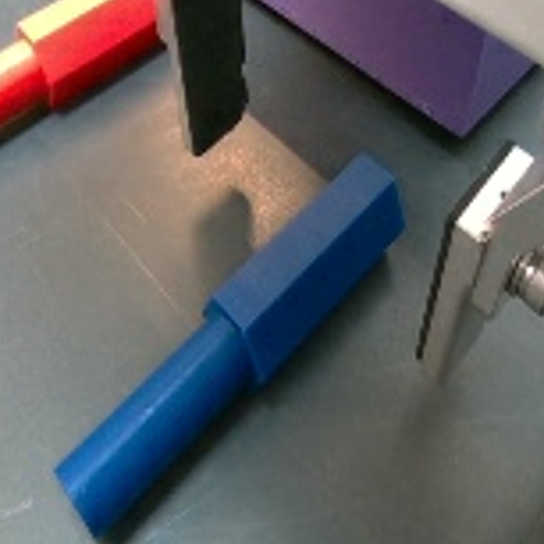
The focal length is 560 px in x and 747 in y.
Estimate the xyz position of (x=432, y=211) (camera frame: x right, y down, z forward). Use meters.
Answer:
(0.049, -0.014, 0.171)

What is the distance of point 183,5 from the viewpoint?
5.99 inches

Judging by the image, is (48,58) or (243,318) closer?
(243,318)

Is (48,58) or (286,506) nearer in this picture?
(286,506)

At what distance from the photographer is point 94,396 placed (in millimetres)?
141

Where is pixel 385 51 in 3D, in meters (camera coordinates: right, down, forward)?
(0.038, -0.055, 0.189)

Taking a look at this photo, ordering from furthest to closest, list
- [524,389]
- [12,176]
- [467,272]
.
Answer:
[12,176] → [524,389] → [467,272]

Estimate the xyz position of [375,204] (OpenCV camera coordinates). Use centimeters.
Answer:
(2.7, -1.3, 14.6)

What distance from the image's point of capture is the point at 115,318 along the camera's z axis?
154 millimetres

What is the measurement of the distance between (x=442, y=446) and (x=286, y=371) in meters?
0.041

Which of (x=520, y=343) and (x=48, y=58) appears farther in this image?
(x=48, y=58)

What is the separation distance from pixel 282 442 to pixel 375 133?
0.307 feet

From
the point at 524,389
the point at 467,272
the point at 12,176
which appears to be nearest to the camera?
the point at 467,272

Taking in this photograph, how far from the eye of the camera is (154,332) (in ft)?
0.495

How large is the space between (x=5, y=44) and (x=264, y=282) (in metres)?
0.152

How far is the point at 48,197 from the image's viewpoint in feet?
0.588

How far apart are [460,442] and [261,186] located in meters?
0.085

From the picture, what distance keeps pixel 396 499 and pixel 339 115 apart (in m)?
0.107

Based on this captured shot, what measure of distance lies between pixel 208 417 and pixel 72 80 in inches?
4.55

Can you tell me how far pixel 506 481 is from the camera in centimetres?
12.6

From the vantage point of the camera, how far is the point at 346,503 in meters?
0.125

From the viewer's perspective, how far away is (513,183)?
0.109 m

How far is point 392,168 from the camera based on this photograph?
0.583ft
